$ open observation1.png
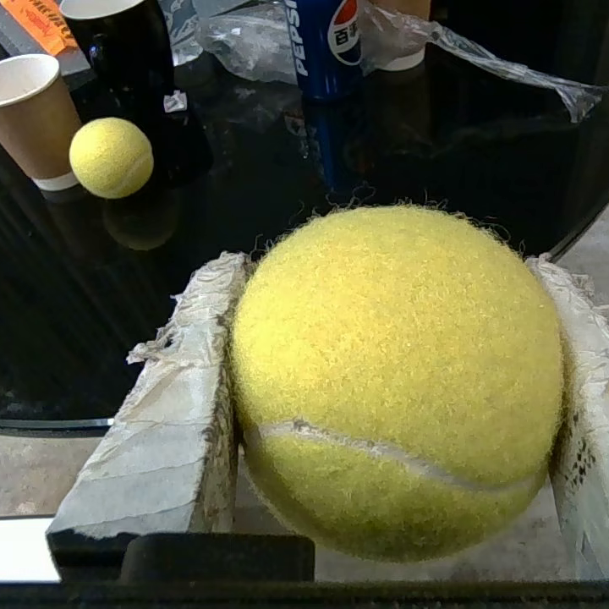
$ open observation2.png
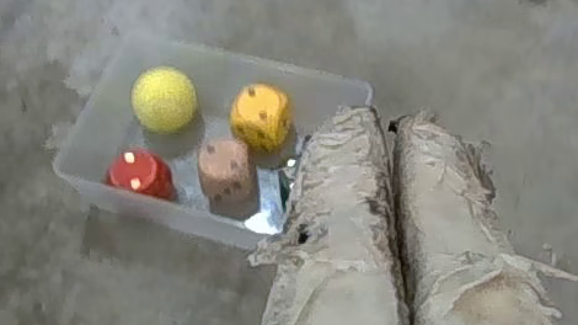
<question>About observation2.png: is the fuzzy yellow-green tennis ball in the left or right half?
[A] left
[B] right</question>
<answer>A</answer>
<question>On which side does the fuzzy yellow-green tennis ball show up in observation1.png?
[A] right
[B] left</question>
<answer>B</answer>
